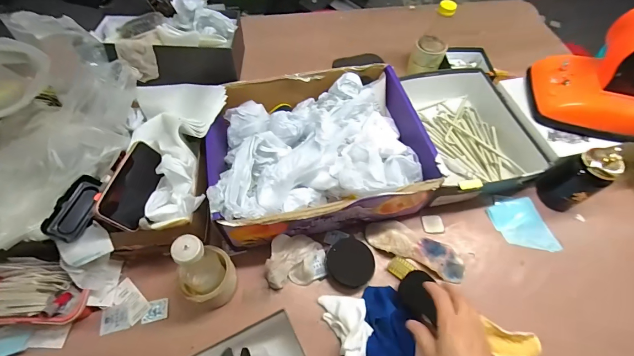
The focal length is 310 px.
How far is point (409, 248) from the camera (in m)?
0.60
